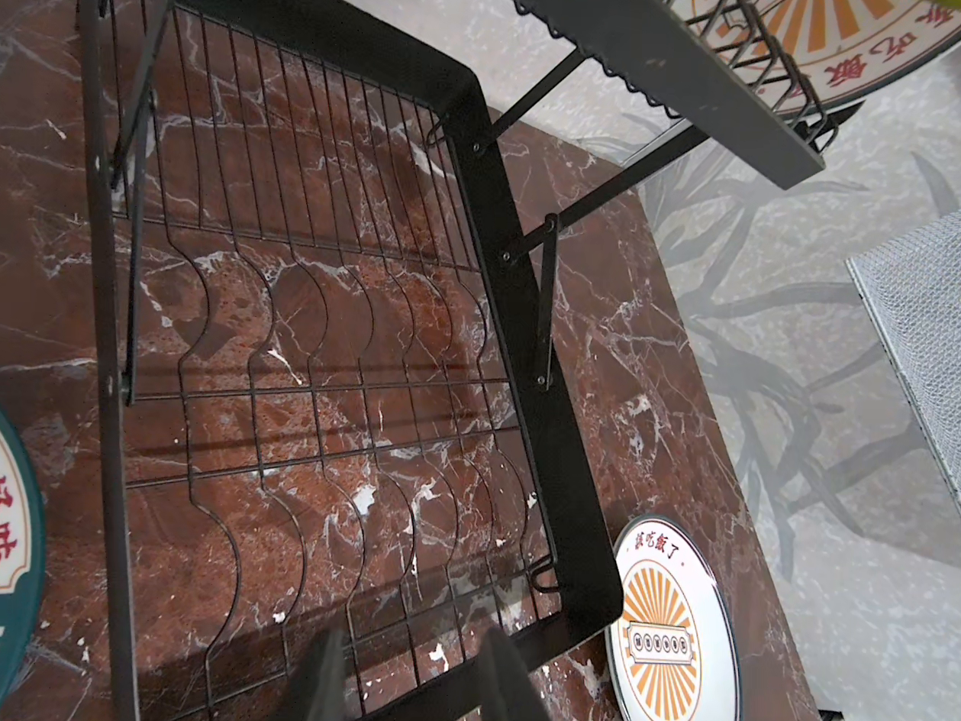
1. Tell me the sideways offset of the black dish rack @ (x=302, y=161) relative to the end effector.
Left: 0.085 m
2. What distance along the pointing axis separates the jaws from the black dish rack @ (x=302, y=161)?
0.338 m
3. Up or down from the gripper's aim in the wrist cam: how far to the black dish rack @ (x=302, y=161)?
Up: 0.044 m
